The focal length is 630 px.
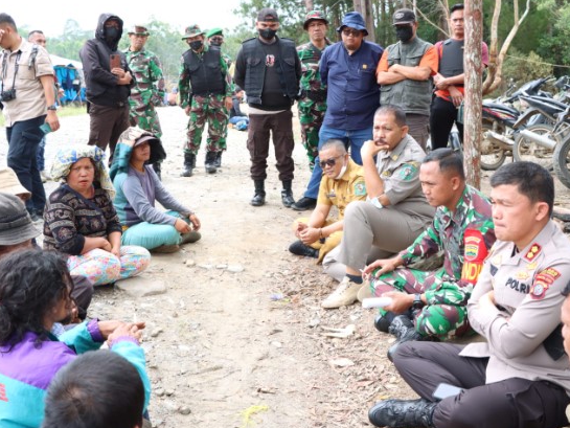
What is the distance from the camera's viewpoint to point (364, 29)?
6.19 m

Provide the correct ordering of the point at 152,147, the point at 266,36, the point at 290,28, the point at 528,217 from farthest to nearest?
the point at 290,28, the point at 266,36, the point at 152,147, the point at 528,217

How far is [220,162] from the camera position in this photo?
9.69 metres

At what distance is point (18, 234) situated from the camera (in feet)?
10.1

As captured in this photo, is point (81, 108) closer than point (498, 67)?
No

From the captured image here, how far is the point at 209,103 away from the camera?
8.87 m

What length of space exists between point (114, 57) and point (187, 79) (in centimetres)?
176

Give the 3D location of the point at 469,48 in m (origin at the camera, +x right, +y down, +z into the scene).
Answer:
(1.36, -1.22, 4.70)

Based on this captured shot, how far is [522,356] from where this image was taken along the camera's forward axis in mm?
2726

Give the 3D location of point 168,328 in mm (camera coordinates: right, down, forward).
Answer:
(-807, 792, 4377)

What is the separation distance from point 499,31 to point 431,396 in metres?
18.6

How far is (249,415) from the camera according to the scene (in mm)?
3344

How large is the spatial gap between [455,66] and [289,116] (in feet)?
6.15

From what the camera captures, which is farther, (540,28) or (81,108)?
(81,108)

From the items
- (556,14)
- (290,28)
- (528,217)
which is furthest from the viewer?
(290,28)

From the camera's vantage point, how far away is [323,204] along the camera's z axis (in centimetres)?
534

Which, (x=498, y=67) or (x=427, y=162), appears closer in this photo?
(x=427, y=162)

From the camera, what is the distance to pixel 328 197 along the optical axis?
209 inches

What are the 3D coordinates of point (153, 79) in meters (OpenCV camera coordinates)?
(-1.83, -1.87, 8.72)

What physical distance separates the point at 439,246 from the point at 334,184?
1.43 m

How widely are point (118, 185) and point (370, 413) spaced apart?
3.32 m

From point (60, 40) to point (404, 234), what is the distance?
6699 cm

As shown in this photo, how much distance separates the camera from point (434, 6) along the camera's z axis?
21322mm
